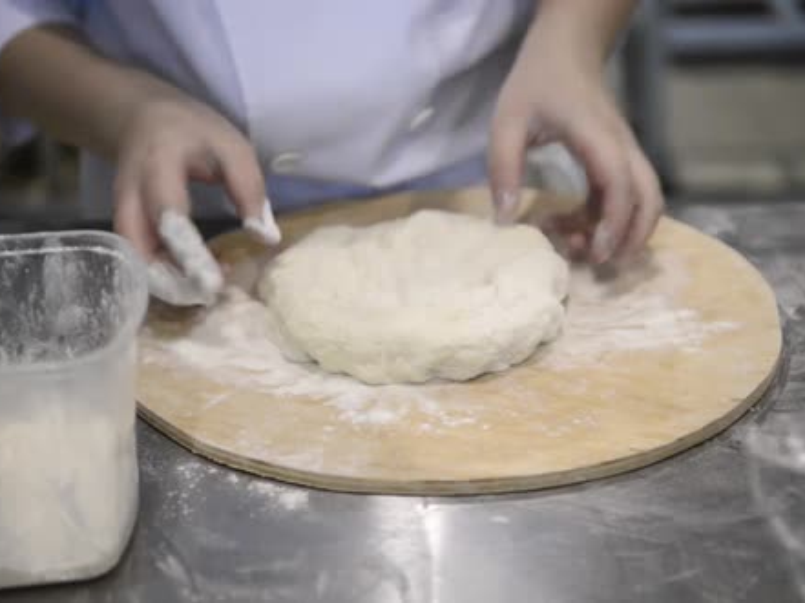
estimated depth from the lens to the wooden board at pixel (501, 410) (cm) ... 108.7
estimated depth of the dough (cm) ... 116.0
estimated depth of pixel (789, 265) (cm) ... 129.0
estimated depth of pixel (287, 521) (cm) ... 100.7
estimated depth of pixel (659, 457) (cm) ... 105.1
